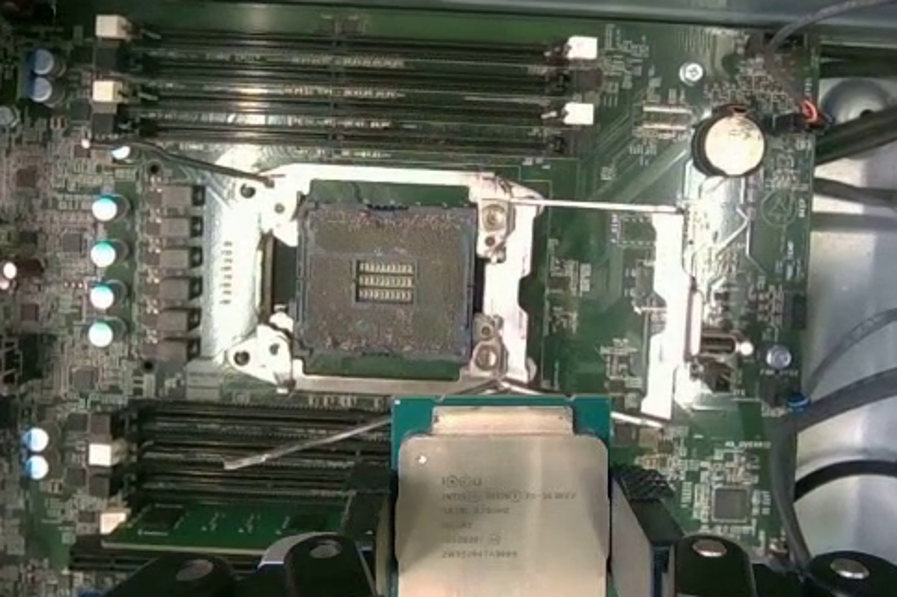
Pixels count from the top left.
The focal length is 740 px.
- Moving your eyes downward from the top of the picture, which do you hit first: the cpu or the open square processor socket?
- the open square processor socket
- To tow the green motherboard at (647,127) toward the nearer side edge of the picture, do you pull it right?
- yes
- If you pan a magnifier downward starting at the photo's top edge, which of the cpu or the open square processor socket does it pass over first?
- the open square processor socket
- Suppose a lens blur is added that grows stronger with distance from the camera. Which of the open square processor socket or the cpu would be more blurred?
- the open square processor socket
